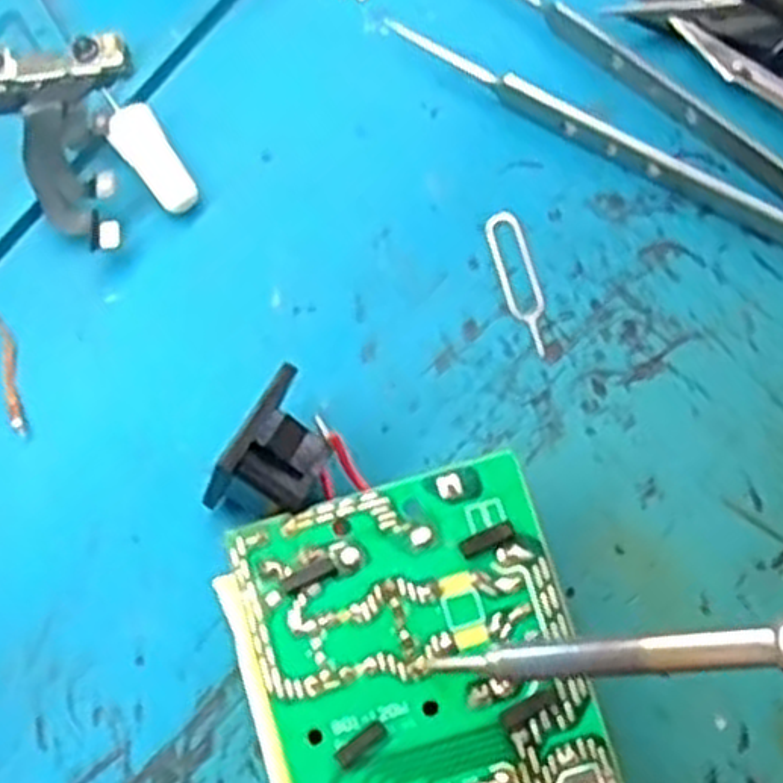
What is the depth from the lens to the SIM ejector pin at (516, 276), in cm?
23.0
